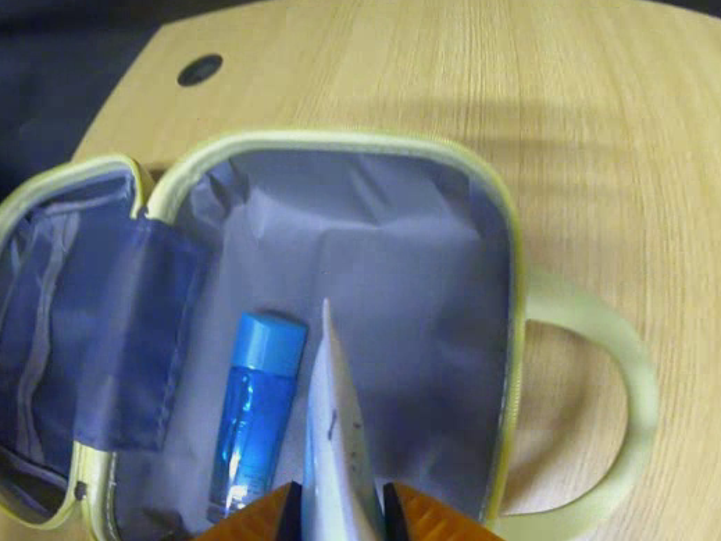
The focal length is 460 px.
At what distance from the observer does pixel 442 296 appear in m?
0.24

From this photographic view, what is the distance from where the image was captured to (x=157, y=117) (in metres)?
0.41

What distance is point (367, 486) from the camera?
0.11 metres

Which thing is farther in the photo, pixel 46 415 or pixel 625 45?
pixel 625 45

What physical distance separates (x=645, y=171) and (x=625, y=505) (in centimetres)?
24.4

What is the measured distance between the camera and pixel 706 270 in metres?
0.23

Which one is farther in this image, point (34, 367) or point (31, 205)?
point (31, 205)

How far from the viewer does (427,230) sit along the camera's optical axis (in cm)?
25.4

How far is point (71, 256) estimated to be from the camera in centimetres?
30.5

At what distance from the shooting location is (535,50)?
0.32m

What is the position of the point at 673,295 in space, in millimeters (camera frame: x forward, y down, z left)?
(227, 14, -195)

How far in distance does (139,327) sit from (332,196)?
0.468 ft

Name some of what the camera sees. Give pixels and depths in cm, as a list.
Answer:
- bottle (256, 410): 22.6 cm
- tube (338, 452): 11.1 cm

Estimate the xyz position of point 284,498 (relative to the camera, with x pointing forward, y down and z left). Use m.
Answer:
(0.125, 0.083, 0.024)

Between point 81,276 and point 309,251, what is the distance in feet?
0.60

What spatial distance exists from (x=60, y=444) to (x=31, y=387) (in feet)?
0.20

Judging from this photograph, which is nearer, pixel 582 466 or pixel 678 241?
pixel 582 466

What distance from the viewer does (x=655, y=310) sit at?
0.23m
